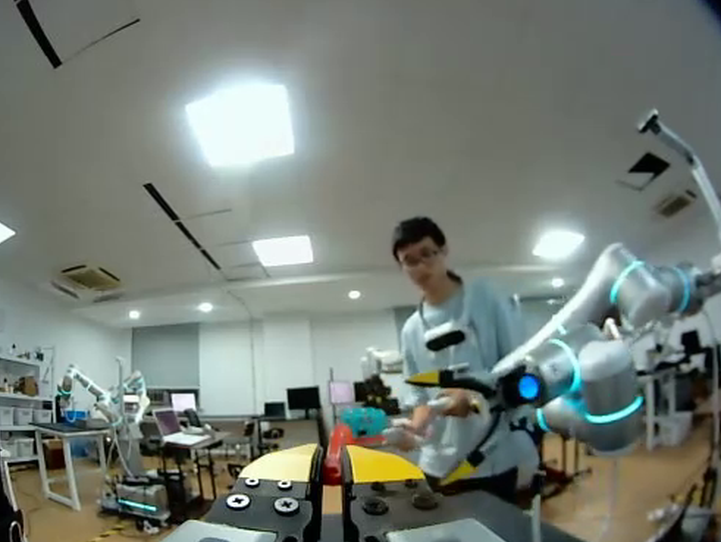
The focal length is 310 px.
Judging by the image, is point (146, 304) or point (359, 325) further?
point (359, 325)

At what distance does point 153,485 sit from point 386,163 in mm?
3175

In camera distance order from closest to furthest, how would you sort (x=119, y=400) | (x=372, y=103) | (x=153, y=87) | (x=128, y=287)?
(x=153, y=87) < (x=372, y=103) < (x=119, y=400) < (x=128, y=287)

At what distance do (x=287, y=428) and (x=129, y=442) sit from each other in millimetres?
2414

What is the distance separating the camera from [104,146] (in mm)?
1410

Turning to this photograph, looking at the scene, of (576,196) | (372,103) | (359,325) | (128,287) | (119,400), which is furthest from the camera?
(359,325)

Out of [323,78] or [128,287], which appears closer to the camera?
[323,78]

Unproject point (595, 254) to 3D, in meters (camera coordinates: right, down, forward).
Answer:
(4.109, -0.442, 4.313)

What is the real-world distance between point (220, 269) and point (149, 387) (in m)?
2.99

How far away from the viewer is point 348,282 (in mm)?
4189

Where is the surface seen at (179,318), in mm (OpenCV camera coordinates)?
(-2986, 710, 4502)

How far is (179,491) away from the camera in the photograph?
1764 millimetres

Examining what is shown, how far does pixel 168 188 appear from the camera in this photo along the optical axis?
201.7cm

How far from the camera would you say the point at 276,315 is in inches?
193.50

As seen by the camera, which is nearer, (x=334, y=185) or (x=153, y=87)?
(x=153, y=87)

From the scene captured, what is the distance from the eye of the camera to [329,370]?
182.41 inches

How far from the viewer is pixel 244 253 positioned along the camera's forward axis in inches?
128.78

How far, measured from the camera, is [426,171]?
238.6 cm

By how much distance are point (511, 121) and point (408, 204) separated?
1.26 meters

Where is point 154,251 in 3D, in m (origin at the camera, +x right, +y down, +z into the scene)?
(-2.157, -0.271, 2.786)

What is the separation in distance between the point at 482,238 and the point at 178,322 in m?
4.86

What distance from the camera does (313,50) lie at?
130.5cm

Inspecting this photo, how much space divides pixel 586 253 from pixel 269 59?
5277 millimetres
